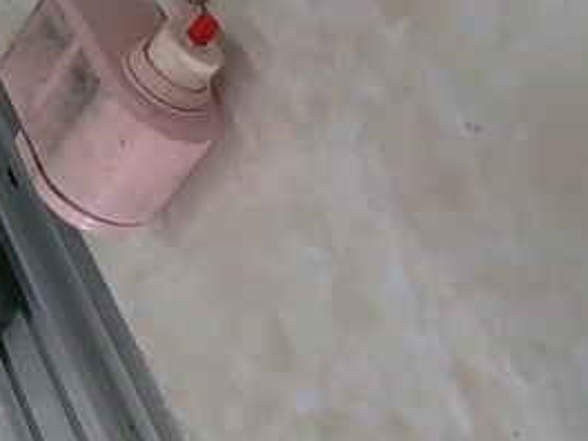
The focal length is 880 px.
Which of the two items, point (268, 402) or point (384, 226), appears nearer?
point (384, 226)

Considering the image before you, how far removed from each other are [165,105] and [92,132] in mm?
28

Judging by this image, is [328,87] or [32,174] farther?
[32,174]

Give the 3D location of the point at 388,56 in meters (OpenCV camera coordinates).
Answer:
(0.032, -0.056, 0.296)

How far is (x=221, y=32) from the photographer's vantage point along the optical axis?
1.148 feet

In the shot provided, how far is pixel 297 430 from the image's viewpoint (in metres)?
0.32

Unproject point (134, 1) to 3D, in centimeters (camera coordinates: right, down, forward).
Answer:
(-6.7, -9.3, 36.3)

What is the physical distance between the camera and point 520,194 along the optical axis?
26.4 cm

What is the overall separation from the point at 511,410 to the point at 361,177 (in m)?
0.09

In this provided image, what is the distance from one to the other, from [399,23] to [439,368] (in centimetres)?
11.4

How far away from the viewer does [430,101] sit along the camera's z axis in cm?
28.4

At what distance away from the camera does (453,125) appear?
27.9 cm

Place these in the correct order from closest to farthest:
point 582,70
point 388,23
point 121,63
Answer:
point 582,70, point 388,23, point 121,63

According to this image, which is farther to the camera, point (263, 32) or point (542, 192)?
point (263, 32)

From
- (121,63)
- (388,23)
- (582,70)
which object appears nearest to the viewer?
(582,70)

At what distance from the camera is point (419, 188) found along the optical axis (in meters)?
0.29

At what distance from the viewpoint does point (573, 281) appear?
252 millimetres

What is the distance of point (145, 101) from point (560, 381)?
0.552 ft

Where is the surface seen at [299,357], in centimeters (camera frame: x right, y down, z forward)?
(0.2, 4.8, 31.9)

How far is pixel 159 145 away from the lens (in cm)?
31.6

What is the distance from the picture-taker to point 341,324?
0.31 meters

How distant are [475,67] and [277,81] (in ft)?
0.28

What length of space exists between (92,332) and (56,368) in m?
0.03
